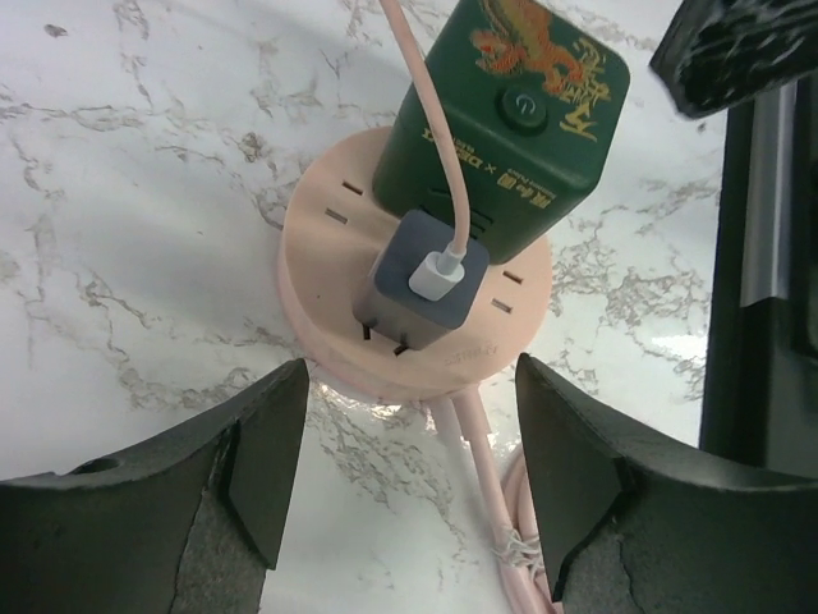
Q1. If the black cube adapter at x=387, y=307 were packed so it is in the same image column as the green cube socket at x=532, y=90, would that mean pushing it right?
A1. yes

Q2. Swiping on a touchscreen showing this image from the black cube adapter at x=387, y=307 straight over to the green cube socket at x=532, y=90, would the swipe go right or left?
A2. right

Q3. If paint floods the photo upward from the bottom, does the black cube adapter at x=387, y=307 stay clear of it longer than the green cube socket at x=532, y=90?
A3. no

